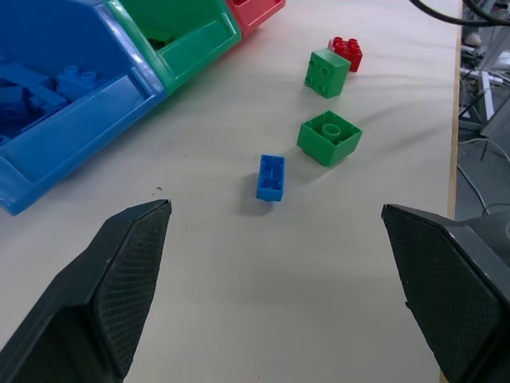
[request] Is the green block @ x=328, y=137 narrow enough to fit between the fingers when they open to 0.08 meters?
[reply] Yes
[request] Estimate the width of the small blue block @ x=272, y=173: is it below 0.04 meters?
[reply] Yes
